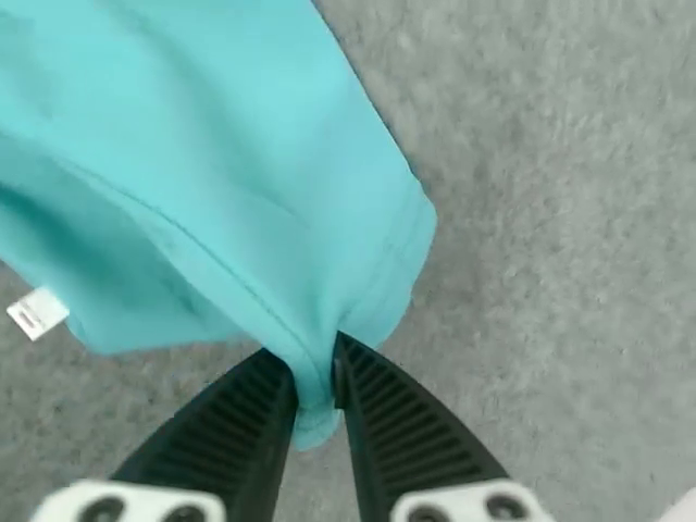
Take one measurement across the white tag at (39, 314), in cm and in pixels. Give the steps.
True size ≈ 1.6 cm
Opposite edges: (25, 295), (50, 329)
Size in pixels = √((50 - 25)² + (329 - 295)²) = 42 px
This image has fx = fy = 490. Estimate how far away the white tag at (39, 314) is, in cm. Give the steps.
Depth = focal length · true size / size in pixels = 490 · 1.6 / 42 = 18.7 cm
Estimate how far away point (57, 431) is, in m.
0.211
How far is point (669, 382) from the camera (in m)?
0.373
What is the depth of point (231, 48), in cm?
17.6
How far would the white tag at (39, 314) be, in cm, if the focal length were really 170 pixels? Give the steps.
Depth = focal length · true size / size in pixels = 170 · 1.6 / 42 = 6.5 cm
